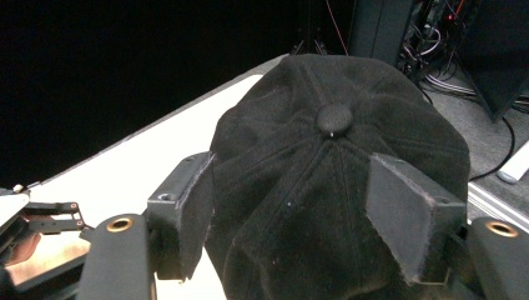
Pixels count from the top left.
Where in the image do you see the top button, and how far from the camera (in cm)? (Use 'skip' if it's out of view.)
<334, 118>, 15.2 cm

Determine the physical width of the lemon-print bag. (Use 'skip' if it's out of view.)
skip

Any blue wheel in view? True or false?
False

